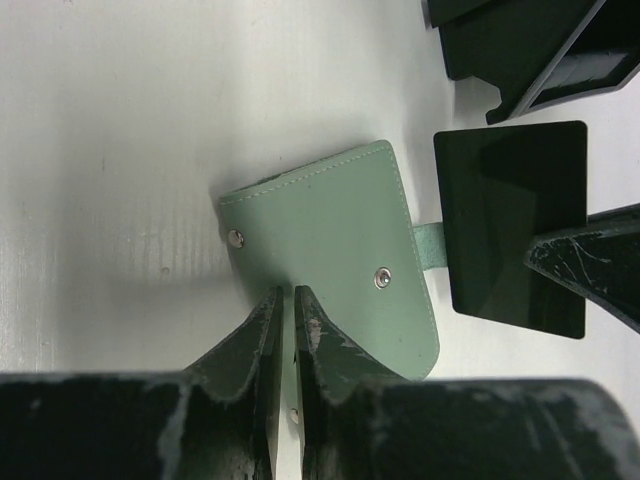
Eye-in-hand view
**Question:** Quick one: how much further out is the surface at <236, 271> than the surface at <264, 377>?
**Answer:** 3.0 inches

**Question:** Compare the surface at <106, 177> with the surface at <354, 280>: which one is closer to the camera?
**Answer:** the surface at <106, 177>

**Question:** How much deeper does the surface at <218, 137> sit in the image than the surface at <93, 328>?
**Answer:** 0.9 inches

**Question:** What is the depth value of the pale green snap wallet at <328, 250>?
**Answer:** 6.3 inches

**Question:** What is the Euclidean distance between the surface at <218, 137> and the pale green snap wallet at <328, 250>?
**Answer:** 2.2 inches

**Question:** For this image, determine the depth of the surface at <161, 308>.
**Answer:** 5.5 inches

